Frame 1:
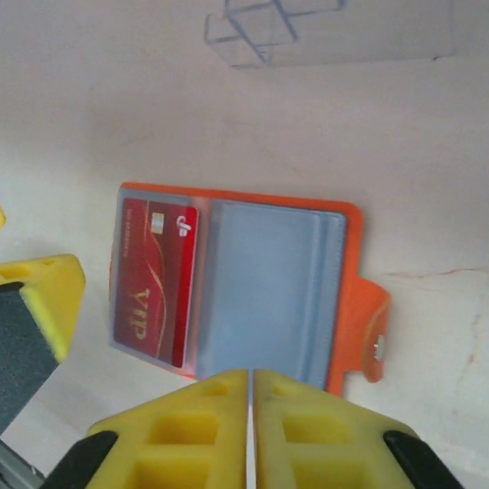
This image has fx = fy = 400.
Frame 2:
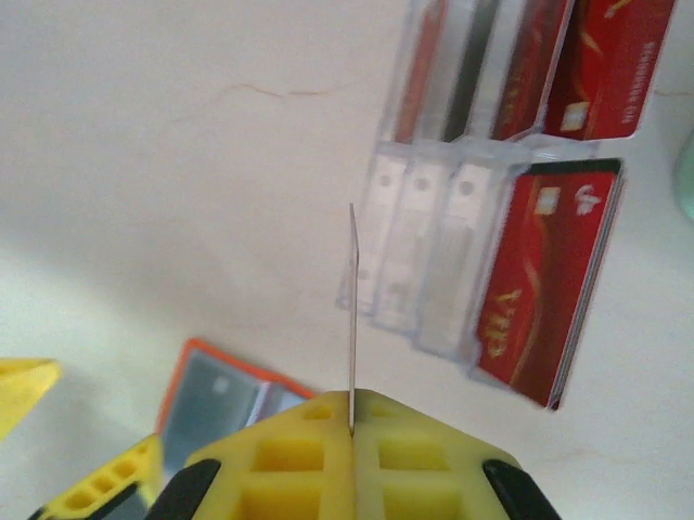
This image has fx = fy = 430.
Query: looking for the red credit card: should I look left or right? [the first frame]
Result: Left.
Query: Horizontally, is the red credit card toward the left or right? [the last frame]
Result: Right.
